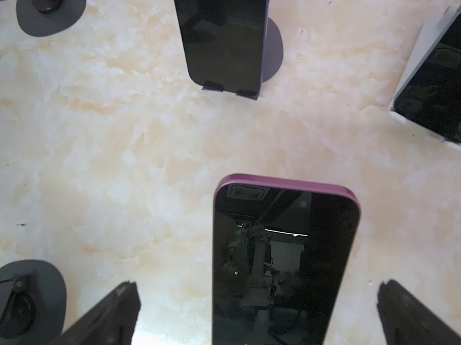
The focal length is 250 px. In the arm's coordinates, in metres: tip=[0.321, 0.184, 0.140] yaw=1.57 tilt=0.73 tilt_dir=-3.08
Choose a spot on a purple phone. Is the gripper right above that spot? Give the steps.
Purple phone: pixel (284, 269)
Going straight down, the gripper lands at: (258, 275)
Error right in the image ≈ 0.014 m
Error up in the image ≈ 0.003 m
Image right, in the arm's axes = (cos(yaw), sin(yaw)) = (cos(1.57), sin(1.57)) = (0.001, 1.000)
Image up, in the arm's axes = (-sin(yaw), cos(yaw)) = (-1.000, 0.001)
Move = error right * image right + error up * image up = 0.014 * (0.001, 1.000) + 0.003 * (-1.000, 0.001) = (-0.003, 0.014) m
Target = tip + move = (0.321, 0.184) + (-0.003, 0.014) = (0.318, 0.198) m
Distance to move = sqrt((-0.003)^2 + 0.014^2) = 0.014 m
Lined up (within 0.02 m)? 0.014 < 0.02, so yes
